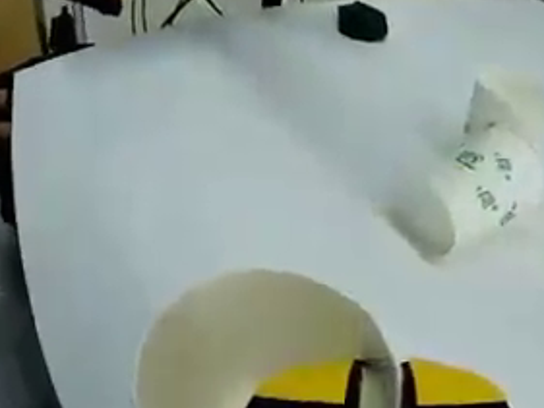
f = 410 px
front-most of the surface at column 316, row 55, the surface at column 53, row 8 - the surface at column 316, row 55
front-most of the surface at column 64, row 339, the surface at column 384, row 227 - the surface at column 64, row 339
the surface at column 181, row 221 z-depth - 26.9 cm
the surface at column 53, row 8 → the surface at column 181, row 221 length - 230.7 cm
distance from camera to the surface at column 374, row 378 - 10.6 cm
est. distance the surface at column 374, row 378 to the surface at column 384, row 227 - 17.1 cm
estimated 3D distance, the surface at column 124, row 45 to the surface at column 316, row 55 - 24.0 cm
